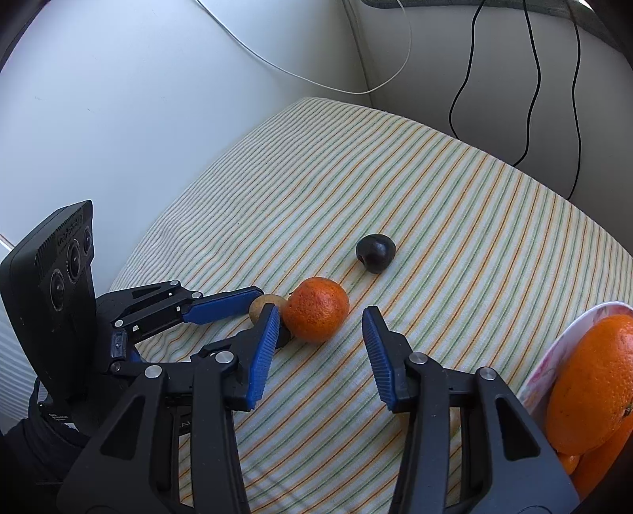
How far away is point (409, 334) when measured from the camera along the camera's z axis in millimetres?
127

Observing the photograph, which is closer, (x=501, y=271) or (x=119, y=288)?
(x=501, y=271)

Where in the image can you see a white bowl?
(542, 364)

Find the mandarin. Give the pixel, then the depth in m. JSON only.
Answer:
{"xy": [315, 308], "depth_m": 0.122}

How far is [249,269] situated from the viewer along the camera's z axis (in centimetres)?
18.4

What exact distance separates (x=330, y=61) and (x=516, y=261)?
38.8 centimetres

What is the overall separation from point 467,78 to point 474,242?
0.844ft

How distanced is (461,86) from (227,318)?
0.393 metres

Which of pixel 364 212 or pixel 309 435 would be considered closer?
pixel 309 435

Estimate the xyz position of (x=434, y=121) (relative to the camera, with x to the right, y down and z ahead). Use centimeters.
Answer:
(19.2, -21.2, 32.9)

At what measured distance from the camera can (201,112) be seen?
24.6 cm

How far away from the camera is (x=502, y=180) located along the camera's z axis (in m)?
0.151

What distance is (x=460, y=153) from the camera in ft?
0.573

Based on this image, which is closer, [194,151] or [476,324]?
[476,324]

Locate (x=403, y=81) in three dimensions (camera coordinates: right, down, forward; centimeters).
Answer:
(14.0, -27.6, 31.2)

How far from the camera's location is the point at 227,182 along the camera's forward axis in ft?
0.843

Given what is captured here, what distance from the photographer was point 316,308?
0.401 ft

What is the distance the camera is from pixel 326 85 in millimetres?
340

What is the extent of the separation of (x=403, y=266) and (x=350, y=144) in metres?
0.137
